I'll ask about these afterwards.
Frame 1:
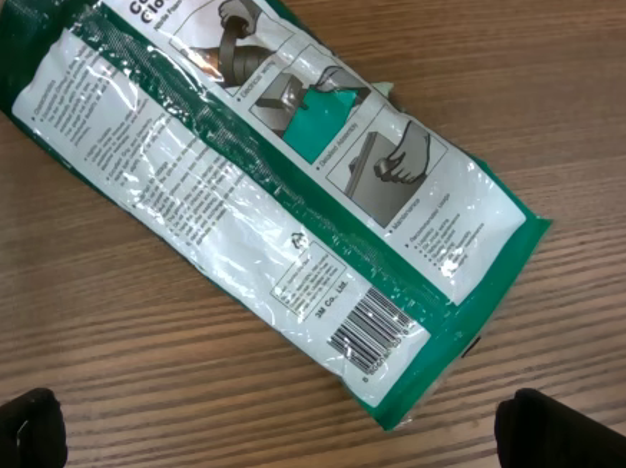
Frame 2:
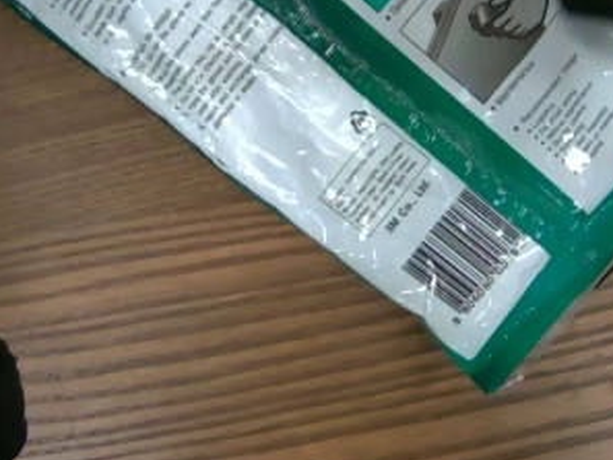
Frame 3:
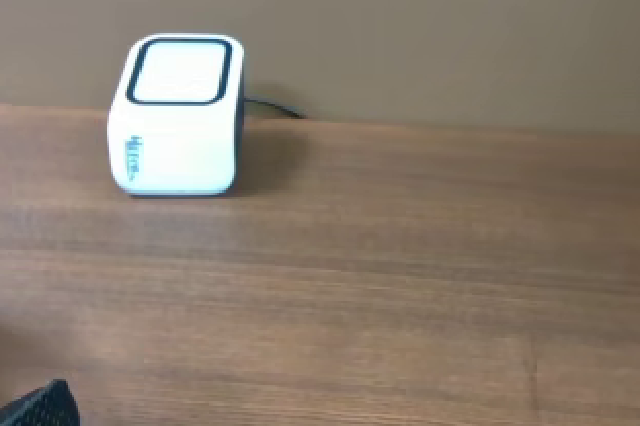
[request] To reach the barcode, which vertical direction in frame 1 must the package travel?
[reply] down
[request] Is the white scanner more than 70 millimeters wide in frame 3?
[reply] yep
